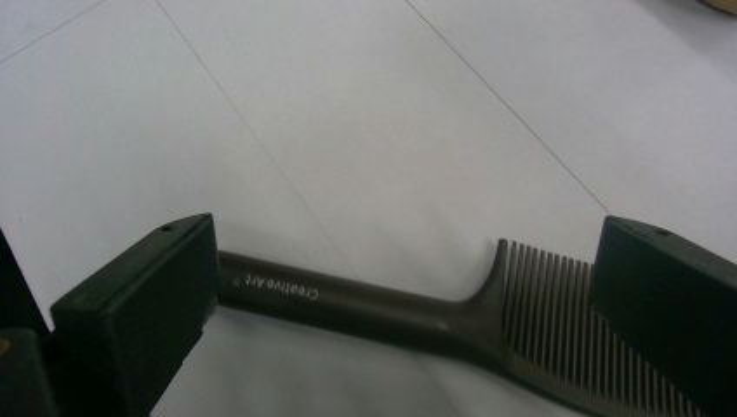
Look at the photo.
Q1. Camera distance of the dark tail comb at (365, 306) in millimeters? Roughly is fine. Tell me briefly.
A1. Looks like 126 millimeters.

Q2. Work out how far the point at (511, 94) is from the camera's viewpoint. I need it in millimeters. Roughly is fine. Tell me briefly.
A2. Roughly 160 millimeters.

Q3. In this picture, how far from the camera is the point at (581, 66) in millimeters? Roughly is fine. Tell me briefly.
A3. Approximately 161 millimeters.

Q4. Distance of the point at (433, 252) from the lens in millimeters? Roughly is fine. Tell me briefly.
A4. It's 146 millimeters away.

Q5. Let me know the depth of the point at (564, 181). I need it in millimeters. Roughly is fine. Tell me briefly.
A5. Close to 150 millimeters.

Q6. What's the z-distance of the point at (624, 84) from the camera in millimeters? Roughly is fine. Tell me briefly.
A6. I'd say 158 millimeters.

